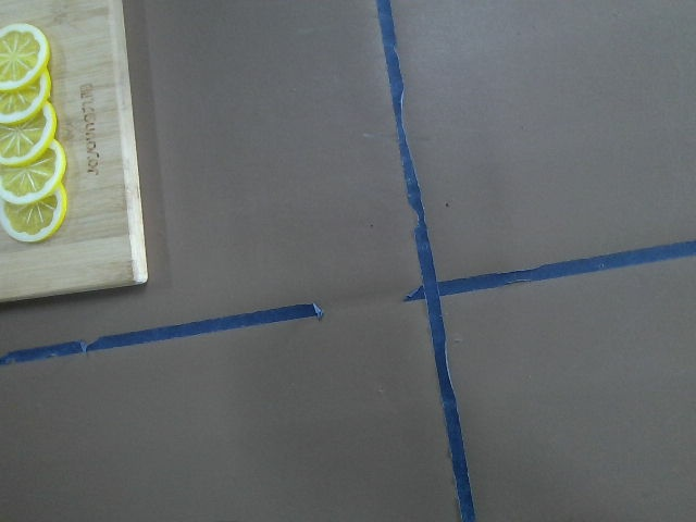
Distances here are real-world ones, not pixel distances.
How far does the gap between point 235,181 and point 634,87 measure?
289 millimetres

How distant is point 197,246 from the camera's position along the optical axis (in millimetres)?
383

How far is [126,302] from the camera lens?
38.9cm

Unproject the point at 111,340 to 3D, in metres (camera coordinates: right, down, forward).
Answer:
(-0.184, 0.063, 0.390)

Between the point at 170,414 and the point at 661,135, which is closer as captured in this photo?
the point at 661,135

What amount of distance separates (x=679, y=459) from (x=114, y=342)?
409mm

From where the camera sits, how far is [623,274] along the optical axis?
0.338m

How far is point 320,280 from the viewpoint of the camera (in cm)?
36.8

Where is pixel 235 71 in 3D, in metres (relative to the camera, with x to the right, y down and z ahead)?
(-0.087, -0.144, 0.384)

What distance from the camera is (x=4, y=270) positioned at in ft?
1.271

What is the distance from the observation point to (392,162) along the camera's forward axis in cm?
36.4

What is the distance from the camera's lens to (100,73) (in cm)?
38.3

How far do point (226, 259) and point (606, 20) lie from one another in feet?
1.044

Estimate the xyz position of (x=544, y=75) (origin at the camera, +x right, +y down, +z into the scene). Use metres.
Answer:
(0.136, -0.128, 0.351)

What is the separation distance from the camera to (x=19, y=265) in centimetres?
38.6

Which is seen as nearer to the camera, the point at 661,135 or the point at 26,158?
the point at 661,135

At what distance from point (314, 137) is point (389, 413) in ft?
0.682

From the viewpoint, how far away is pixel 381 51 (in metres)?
0.368

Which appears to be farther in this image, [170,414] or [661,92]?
[170,414]

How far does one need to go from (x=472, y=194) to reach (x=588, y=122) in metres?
0.092

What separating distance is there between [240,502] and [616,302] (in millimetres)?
301
